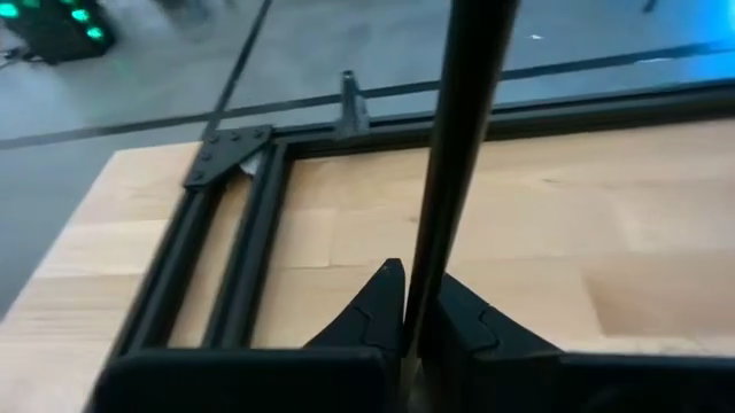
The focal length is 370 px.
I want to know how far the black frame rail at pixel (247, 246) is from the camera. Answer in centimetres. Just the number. 25.4
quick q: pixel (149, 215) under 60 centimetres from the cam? Yep.
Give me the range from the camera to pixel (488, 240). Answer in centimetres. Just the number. 23.3
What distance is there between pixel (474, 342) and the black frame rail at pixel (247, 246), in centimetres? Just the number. 21.9
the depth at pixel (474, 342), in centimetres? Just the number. 6.0
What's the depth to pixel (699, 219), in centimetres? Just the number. 21.5
